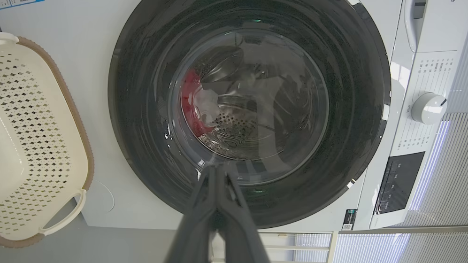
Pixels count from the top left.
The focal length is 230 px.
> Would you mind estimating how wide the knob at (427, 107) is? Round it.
5 centimetres or so.
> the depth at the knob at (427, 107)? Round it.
Its depth is about 35 centimetres.
